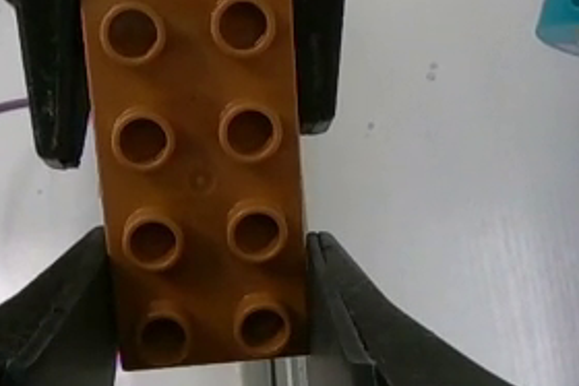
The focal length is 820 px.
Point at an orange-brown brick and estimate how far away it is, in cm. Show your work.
Pixel: (189, 50)
Edges: (100, 175), (298, 161)
Size in the image = √((298 - 100)² + (175 - 161)²) = 198 px
Physical size ≈ 3.0 cm
Distance = focal length × physical size / size in the image = 820 × 3.0 / 198 = 12.4 cm
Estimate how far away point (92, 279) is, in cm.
11.6
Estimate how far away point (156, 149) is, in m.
0.123
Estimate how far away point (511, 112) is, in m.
0.345
